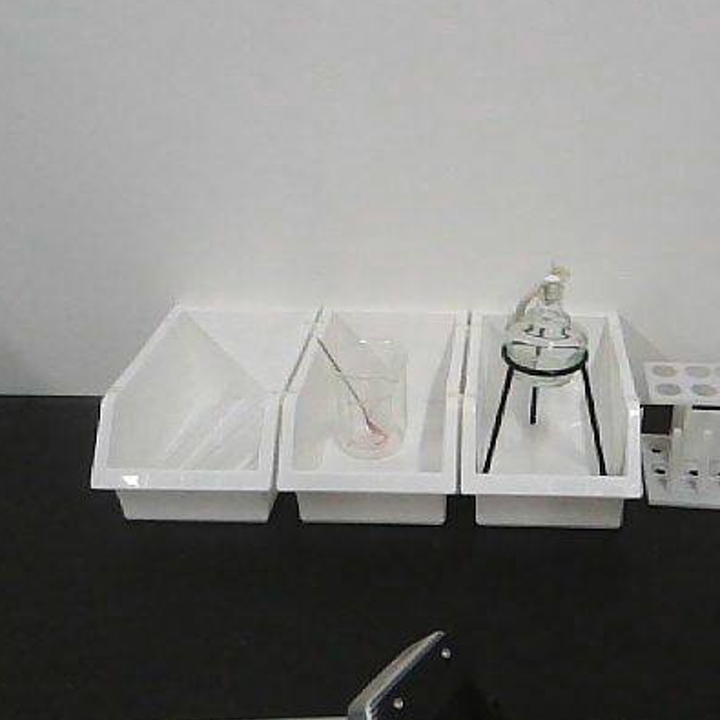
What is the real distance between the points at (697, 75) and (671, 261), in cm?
18.5
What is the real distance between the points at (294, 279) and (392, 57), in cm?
25.3
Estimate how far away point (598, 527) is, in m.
0.80
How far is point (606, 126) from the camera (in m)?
0.86
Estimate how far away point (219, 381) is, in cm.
98.3
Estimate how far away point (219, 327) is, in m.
0.95
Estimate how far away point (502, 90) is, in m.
0.86
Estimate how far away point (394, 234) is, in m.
0.92
